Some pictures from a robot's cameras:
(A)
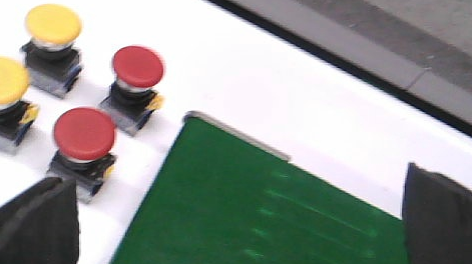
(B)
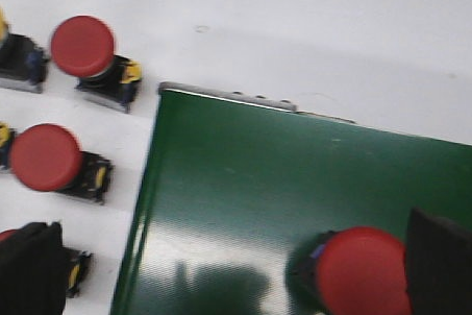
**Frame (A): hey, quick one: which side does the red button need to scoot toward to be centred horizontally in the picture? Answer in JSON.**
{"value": "right"}

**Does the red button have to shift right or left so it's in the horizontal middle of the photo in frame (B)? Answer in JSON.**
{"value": "right"}

